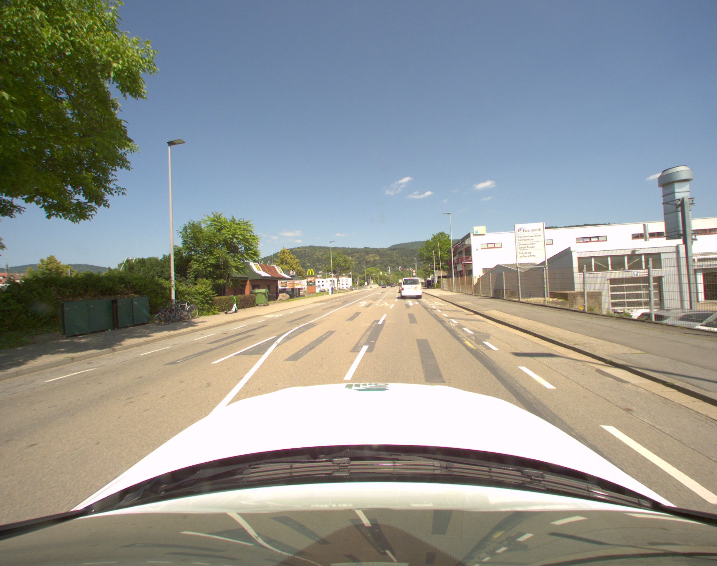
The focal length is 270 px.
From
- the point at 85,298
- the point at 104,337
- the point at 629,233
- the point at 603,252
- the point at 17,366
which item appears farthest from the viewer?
the point at 629,233

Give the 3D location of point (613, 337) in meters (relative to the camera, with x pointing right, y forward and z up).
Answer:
(5.55, 5.96, -1.23)

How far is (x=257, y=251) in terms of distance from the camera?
71.5ft

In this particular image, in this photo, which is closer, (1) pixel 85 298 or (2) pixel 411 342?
(2) pixel 411 342

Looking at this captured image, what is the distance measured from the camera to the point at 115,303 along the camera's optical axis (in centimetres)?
1166

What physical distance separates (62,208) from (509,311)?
17.7 m

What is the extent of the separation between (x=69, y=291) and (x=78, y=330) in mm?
1501

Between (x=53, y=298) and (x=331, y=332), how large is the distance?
30.7 feet

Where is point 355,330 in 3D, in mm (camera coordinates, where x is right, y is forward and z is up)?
(-278, 8673, -1559)

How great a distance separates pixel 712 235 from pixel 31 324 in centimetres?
6973

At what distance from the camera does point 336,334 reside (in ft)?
26.6

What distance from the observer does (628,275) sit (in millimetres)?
17456

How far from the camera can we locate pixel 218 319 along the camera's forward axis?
46.3 feet

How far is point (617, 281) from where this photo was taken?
21.8 meters

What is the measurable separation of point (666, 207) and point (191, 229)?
31.5m

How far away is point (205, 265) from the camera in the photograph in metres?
17.0

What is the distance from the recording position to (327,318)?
40.8 feet

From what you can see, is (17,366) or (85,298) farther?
(85,298)

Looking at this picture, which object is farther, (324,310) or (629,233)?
(629,233)

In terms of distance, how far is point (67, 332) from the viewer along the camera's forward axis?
931 centimetres

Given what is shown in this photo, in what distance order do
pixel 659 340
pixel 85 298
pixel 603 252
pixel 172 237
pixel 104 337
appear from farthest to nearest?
pixel 603 252 → pixel 172 237 → pixel 85 298 → pixel 104 337 → pixel 659 340

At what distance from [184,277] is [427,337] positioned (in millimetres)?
18660

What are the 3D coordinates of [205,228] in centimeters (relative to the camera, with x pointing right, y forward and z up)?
(-1022, 1739, 339)
